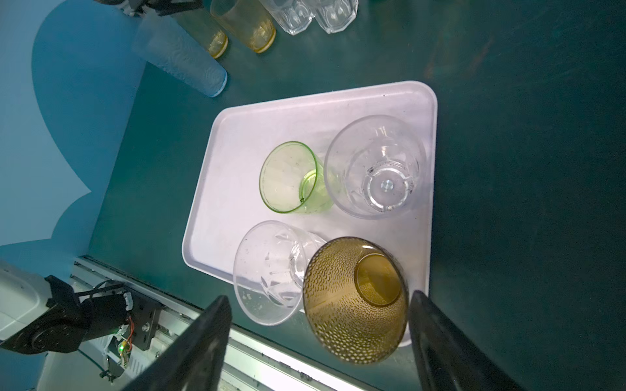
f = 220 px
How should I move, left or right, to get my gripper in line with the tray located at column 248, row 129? Left for the tray located at column 248, row 129.
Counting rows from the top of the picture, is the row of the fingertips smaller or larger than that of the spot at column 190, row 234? The row number is larger for the fingertips.
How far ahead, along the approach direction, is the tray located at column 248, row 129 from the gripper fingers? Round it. The tray located at column 248, row 129 is 33 centimeters ahead.
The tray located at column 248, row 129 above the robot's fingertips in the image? Yes.
